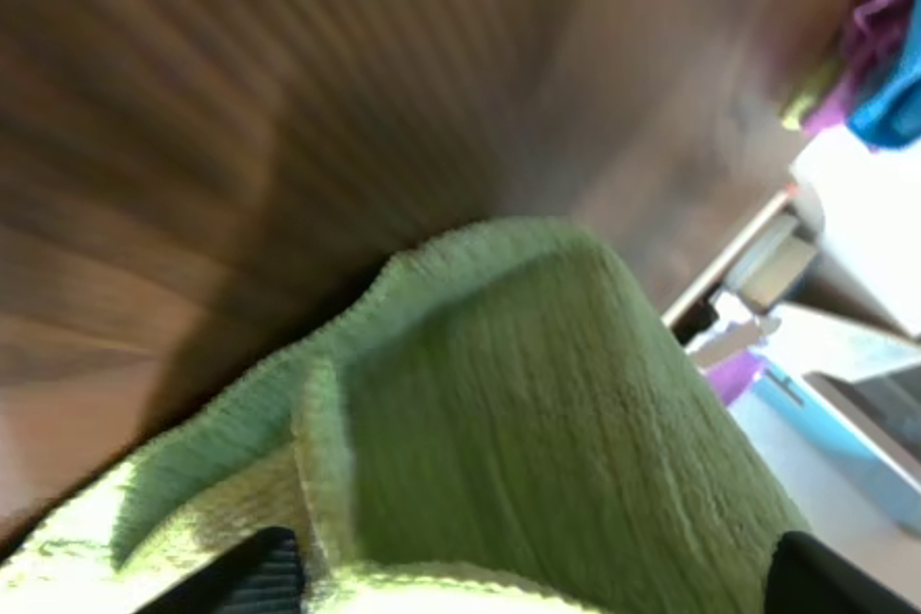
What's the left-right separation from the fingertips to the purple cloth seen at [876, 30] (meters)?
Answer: right by 0.194 m
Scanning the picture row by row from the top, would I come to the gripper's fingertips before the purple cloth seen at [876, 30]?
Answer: no
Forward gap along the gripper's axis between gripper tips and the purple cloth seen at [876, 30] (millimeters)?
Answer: 336 mm
